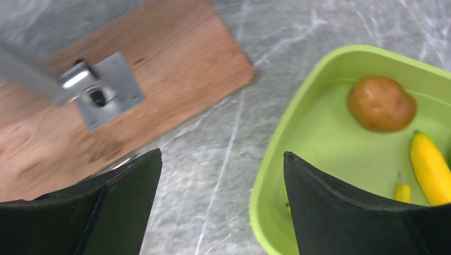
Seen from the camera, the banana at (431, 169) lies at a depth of 0.289 m.
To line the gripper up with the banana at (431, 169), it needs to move 0.262 m right.
